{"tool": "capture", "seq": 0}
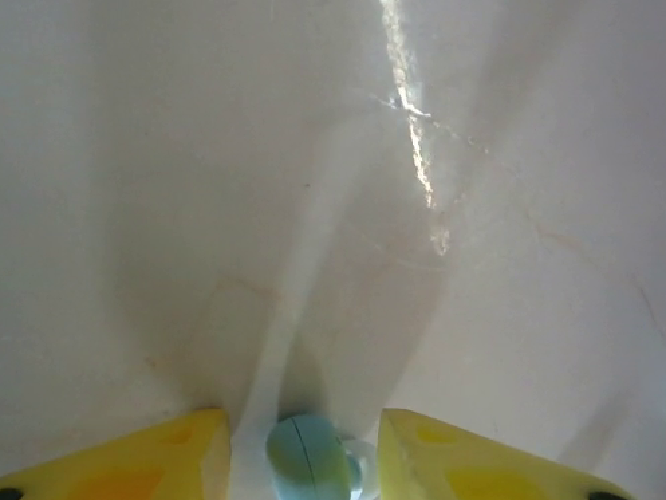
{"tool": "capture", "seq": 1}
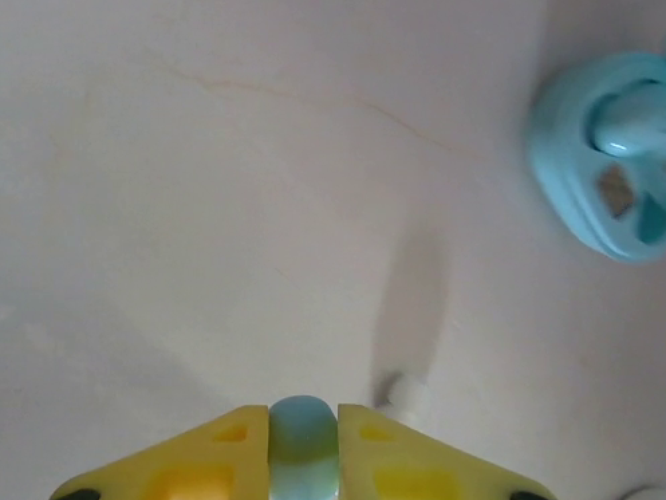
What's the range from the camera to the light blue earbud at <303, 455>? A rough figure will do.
approximately 0.09 metres
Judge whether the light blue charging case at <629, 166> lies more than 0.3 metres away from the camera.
no
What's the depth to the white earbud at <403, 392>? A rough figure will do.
approximately 0.15 metres
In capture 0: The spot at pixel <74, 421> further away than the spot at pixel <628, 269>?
no
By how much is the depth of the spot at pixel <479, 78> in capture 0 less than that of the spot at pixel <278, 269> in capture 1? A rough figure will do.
0.05 metres
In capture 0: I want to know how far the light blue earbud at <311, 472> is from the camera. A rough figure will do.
approximately 0.09 metres
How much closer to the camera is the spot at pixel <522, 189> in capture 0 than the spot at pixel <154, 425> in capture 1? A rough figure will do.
0.04 metres
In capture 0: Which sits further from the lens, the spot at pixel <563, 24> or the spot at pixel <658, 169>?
the spot at pixel <658, 169>
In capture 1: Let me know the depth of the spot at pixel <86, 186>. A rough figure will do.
approximately 0.11 metres
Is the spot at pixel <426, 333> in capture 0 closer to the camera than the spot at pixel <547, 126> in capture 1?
yes
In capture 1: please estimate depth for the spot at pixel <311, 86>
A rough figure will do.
approximately 0.12 metres
